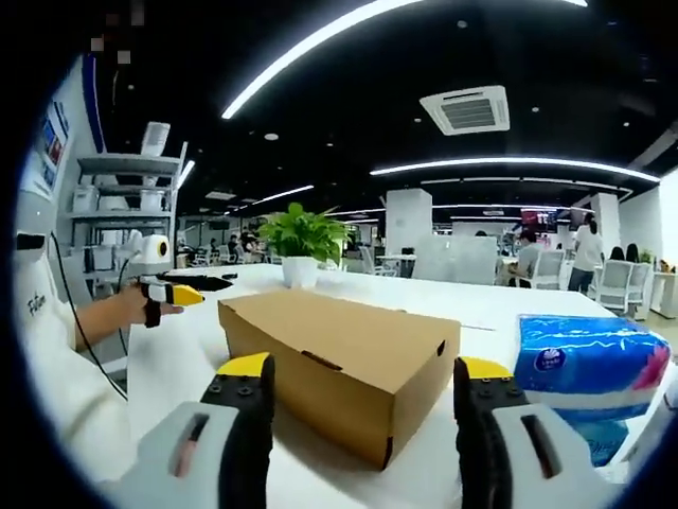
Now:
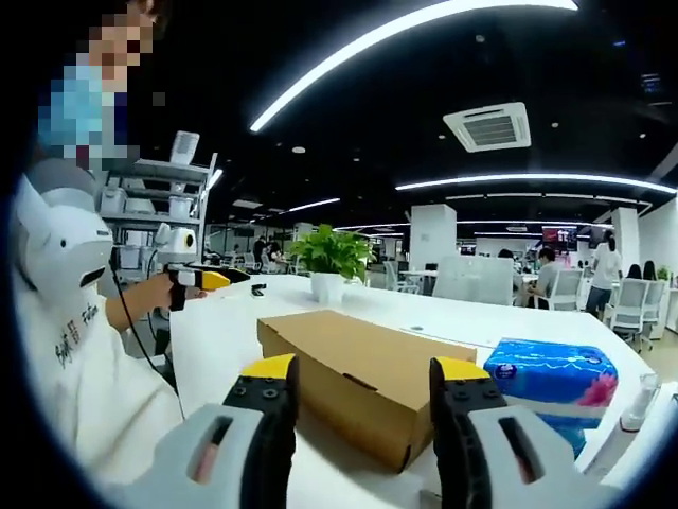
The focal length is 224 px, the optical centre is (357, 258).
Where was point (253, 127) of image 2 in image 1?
[225, 115]
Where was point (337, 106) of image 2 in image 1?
[310, 90]
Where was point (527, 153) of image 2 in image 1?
[505, 137]
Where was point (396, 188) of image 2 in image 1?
[371, 173]
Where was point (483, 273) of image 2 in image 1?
[462, 255]
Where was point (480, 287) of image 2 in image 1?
[459, 270]
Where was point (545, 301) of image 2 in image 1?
[526, 282]
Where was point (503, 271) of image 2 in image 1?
[483, 253]
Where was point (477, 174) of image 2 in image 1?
[453, 158]
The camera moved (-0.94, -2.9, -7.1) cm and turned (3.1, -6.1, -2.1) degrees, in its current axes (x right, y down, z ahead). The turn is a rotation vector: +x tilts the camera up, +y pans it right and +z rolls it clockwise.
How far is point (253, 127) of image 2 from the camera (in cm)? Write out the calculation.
Match in image 1: (225, 115)
Lens distortion: too large to triangulate
Depth by eye ≈ 233.8 cm
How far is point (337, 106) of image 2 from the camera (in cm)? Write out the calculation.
Match in image 1: (310, 90)
Lens distortion: too large to triangulate
Depth by eye ≈ 223.1 cm
